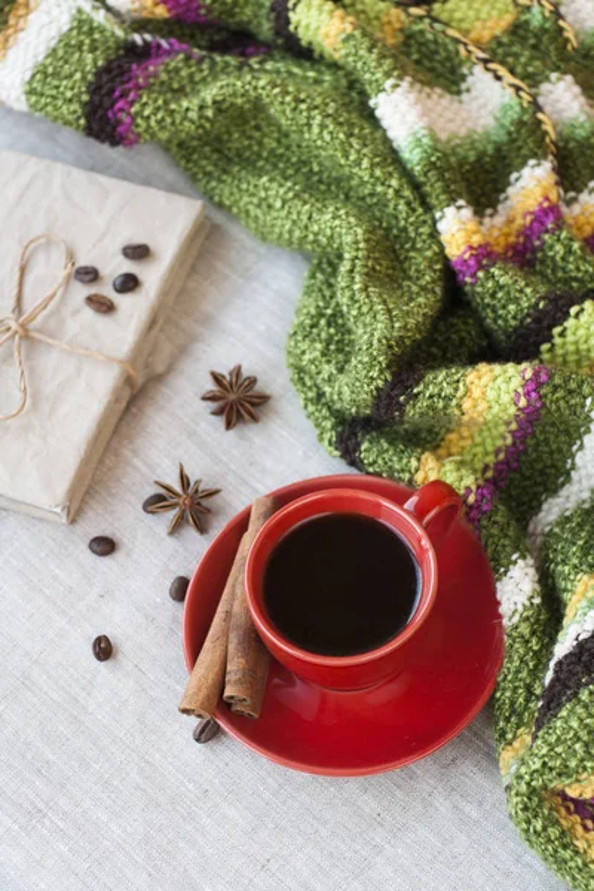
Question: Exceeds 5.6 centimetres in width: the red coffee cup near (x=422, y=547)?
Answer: yep

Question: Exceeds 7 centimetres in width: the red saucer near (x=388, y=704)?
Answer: yep

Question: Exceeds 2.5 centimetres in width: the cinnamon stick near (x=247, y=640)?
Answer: nope

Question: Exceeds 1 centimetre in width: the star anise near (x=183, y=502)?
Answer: yep

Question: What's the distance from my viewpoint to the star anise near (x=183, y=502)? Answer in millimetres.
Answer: 725 millimetres

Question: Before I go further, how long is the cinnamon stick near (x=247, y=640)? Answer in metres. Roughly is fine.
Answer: 0.09 metres

